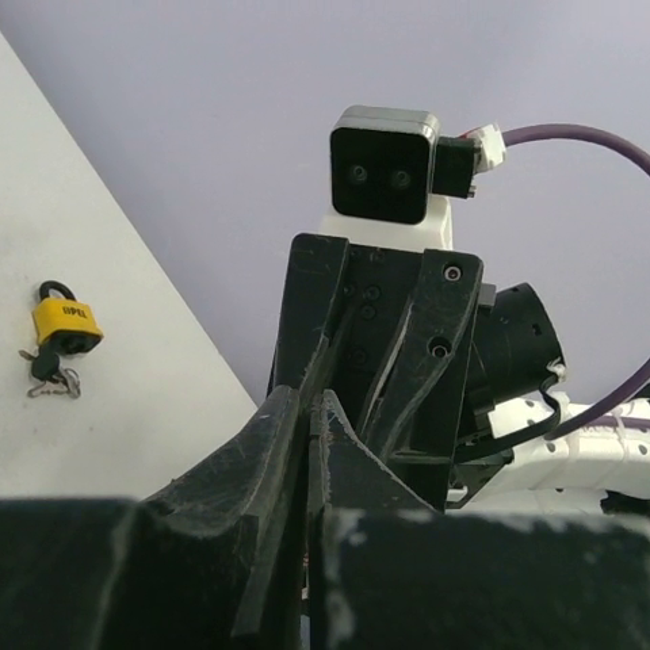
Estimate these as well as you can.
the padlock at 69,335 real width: 0.046m
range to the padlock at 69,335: 0.465m
